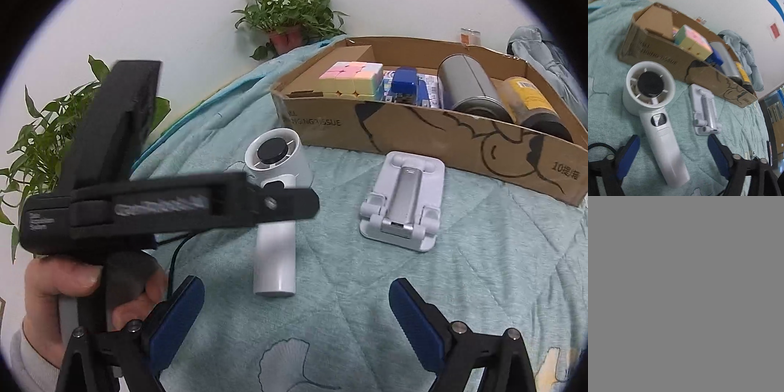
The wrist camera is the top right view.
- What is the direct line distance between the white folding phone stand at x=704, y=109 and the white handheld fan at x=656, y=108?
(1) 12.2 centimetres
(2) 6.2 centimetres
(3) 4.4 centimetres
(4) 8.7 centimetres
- (1) 12.2 centimetres
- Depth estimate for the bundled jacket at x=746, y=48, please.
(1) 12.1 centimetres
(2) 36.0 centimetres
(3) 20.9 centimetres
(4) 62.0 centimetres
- (4) 62.0 centimetres
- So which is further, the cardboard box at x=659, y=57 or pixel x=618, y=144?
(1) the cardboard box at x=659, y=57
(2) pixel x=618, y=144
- (1) the cardboard box at x=659, y=57
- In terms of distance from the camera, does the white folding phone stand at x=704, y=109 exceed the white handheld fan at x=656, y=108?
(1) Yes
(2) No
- (1) Yes
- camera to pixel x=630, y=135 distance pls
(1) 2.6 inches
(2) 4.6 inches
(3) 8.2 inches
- (2) 4.6 inches
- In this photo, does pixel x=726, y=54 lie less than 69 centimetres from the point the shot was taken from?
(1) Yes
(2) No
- (1) Yes
